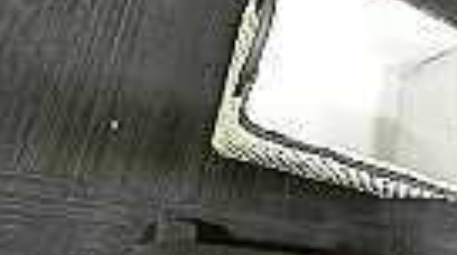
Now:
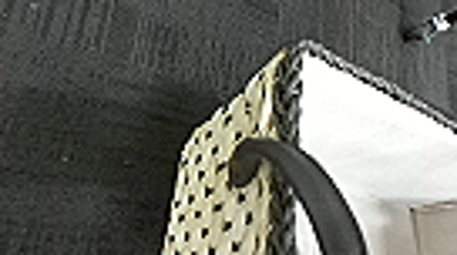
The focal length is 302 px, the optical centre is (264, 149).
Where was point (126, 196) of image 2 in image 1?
hidden
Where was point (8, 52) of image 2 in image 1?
out of view
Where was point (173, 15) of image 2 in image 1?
out of view
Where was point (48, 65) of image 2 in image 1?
out of view
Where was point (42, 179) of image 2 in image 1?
[199, 28]
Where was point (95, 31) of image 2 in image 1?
out of view
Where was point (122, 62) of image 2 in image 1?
out of view
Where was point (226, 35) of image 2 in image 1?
out of view
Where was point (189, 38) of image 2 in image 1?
out of view
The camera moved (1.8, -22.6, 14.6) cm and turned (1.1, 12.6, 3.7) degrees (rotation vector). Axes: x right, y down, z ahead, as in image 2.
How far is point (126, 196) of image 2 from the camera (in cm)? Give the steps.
Match in image 1: hidden, so can't triangulate
Estimated depth ≈ 39.1 cm
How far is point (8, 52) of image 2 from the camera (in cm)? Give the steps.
Match in image 1: out of view, so can't triangulate
Estimated depth ≈ 34.8 cm
